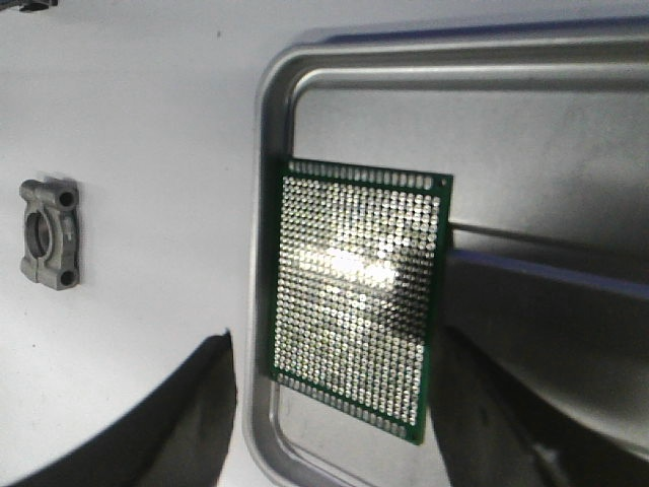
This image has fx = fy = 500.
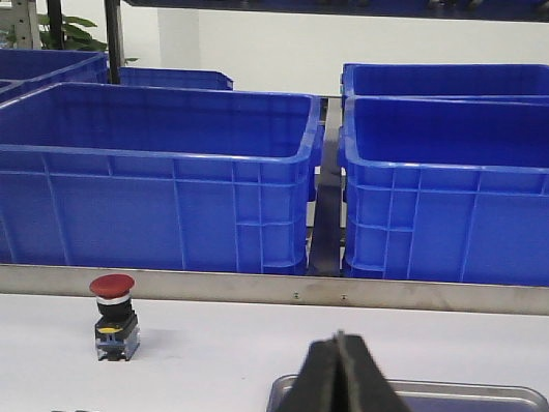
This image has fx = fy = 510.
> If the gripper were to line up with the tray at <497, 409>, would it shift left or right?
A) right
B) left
A
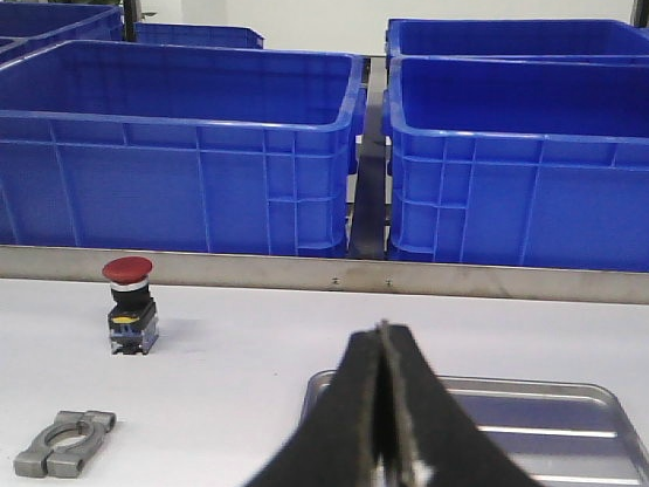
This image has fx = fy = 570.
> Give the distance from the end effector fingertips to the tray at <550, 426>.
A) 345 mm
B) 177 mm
A
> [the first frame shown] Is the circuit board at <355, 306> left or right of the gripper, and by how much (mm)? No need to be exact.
7 mm to the right
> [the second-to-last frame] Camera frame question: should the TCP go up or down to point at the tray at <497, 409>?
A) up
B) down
B
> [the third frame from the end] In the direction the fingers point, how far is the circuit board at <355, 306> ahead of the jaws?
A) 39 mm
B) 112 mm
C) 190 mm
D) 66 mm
A
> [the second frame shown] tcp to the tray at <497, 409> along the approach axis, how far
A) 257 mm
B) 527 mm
A
